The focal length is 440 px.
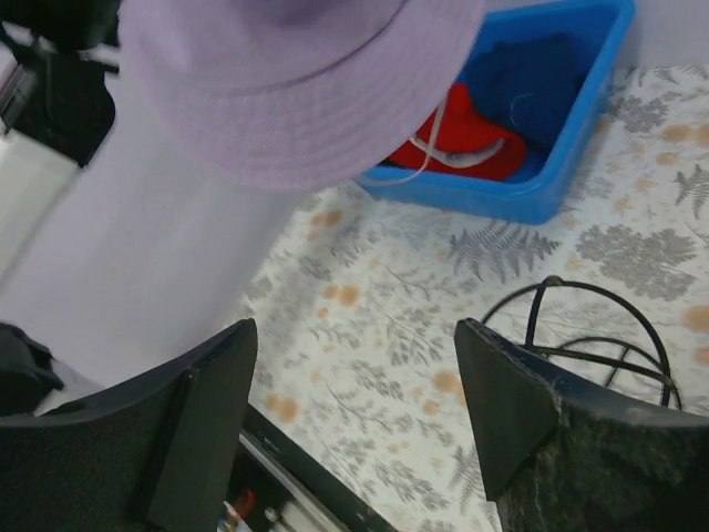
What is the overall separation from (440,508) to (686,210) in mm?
444

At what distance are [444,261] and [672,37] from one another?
41.1cm

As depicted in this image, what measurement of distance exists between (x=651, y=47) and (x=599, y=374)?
451mm

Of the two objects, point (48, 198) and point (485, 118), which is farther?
point (485, 118)

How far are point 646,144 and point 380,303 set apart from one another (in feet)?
1.364

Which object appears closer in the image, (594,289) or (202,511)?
(202,511)

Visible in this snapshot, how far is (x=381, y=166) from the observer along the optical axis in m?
0.617

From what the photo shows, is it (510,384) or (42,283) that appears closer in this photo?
(510,384)

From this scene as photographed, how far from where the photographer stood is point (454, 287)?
611 millimetres

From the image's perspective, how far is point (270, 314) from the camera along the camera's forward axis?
2.589 ft

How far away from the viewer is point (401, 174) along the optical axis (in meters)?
0.589

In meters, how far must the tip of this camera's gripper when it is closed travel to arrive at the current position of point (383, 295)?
0.525

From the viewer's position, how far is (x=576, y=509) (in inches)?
2.72

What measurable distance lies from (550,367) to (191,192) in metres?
0.806

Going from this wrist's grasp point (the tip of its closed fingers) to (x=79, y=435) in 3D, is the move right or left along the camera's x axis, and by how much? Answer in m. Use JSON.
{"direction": "left", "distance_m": 0.035}

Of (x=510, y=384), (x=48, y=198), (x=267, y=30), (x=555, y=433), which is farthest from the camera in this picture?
(x=48, y=198)

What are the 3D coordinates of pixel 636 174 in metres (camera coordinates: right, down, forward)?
(0.353, -0.122, 0.544)

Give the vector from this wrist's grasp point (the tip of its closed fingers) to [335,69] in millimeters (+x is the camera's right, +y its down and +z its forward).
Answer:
(-10, -113, 53)

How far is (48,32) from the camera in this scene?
310 millimetres

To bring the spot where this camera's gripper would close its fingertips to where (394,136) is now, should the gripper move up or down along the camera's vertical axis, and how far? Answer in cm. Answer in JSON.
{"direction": "up", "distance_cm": 8.5}

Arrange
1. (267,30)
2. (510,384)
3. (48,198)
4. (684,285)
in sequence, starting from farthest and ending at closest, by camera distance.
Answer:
(684,285) > (48,198) > (267,30) > (510,384)

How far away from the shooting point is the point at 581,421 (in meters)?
0.066

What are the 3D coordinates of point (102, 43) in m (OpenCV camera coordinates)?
(-0.200, -0.178, 0.335)

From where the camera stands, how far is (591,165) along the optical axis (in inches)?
22.98

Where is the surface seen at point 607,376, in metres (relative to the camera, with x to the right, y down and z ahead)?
(0.267, 0.113, 0.460)

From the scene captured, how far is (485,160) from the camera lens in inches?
25.87

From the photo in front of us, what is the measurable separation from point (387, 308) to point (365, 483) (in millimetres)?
242
